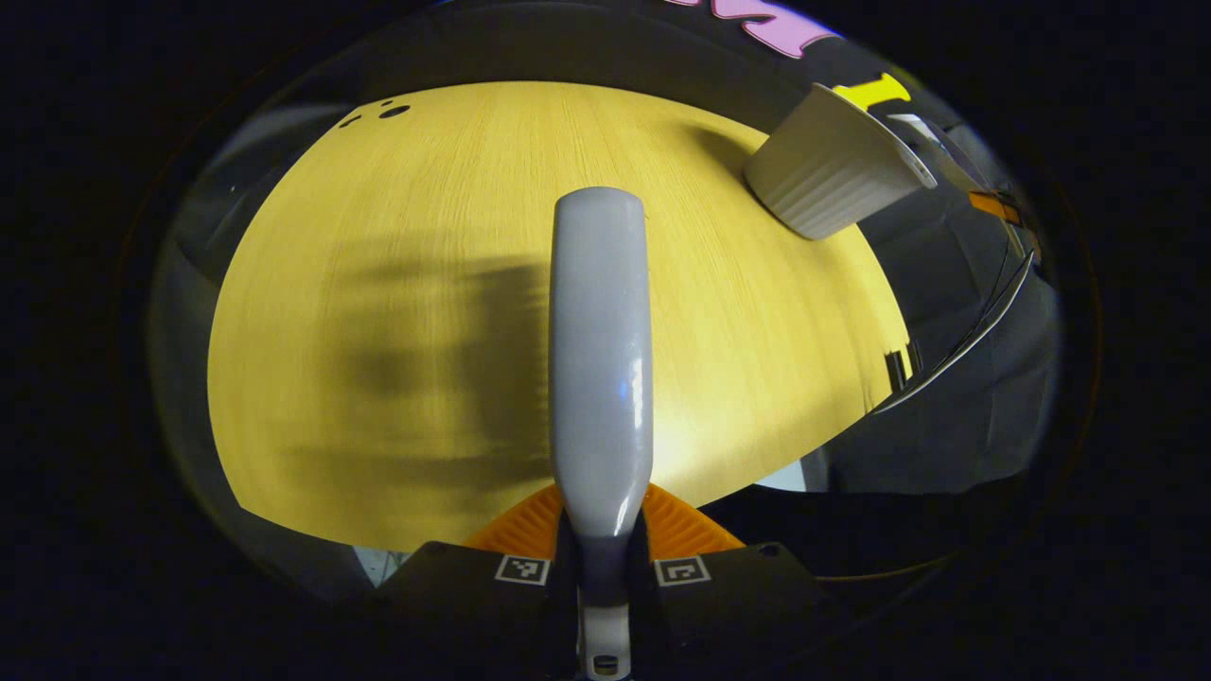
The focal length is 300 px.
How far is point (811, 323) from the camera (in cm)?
25.2
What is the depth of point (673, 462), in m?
0.182
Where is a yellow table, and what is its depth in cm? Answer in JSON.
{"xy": [397, 284], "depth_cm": 16.4}
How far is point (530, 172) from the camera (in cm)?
21.5
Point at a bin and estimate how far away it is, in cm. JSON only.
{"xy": [828, 170], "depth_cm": 18.7}
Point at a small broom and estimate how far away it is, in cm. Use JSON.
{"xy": [601, 359], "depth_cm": 8.8}
